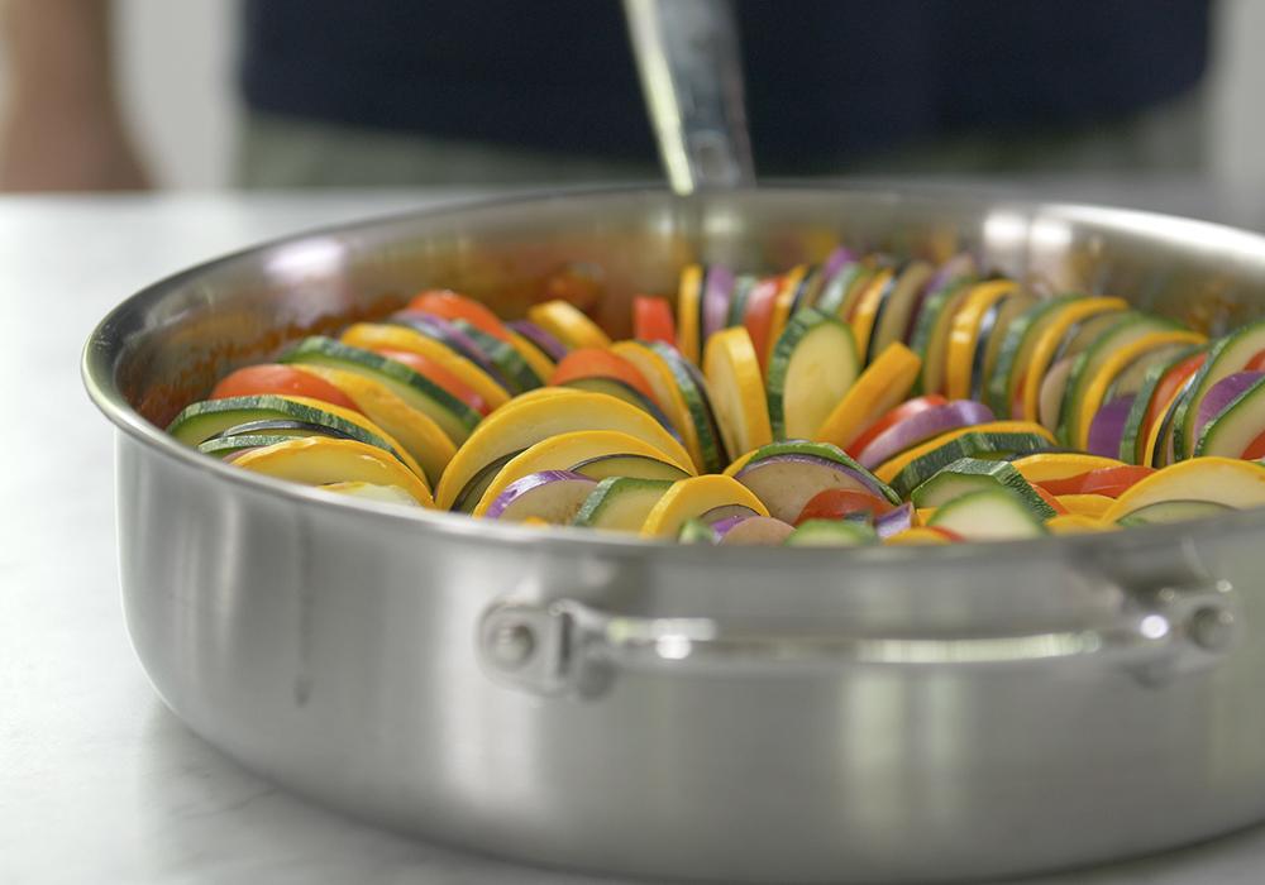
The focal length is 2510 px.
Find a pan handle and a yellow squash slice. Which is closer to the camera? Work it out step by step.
Pan handle: pixel (721, 647), depth ≈ 42.1 cm
Yellow squash slice: pixel (552, 424), depth ≈ 56.0 cm
Depths: 42.1 < 56.0
Closer: pan handle
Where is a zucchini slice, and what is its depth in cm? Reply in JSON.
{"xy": [808, 374], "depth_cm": 61.4}
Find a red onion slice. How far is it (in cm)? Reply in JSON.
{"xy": [922, 430], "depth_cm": 58.4}
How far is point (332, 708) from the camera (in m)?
0.458
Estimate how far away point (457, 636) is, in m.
0.440
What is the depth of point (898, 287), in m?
0.659
